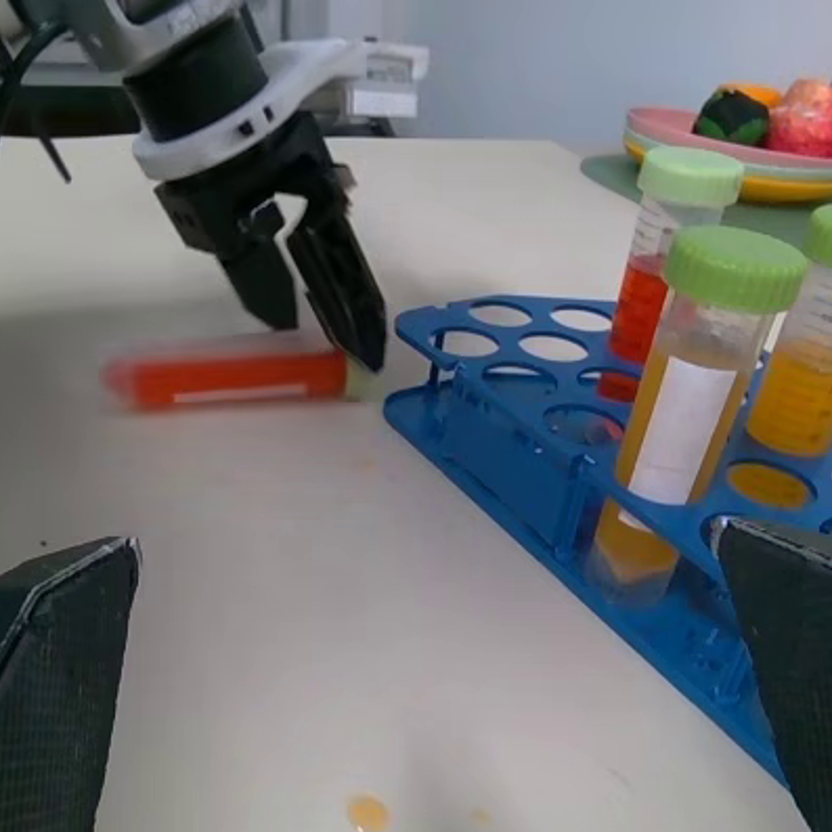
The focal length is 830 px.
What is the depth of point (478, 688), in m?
0.242
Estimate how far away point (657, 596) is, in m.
0.262
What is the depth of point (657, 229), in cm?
29.4
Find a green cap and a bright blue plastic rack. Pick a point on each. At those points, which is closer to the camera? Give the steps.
Green cap: at (724, 267), depth ~ 20.2 cm
Bright blue plastic rack: at (514, 420), depth ~ 28.1 cm
Depths: 20.2 < 28.1
Closer to the camera: green cap
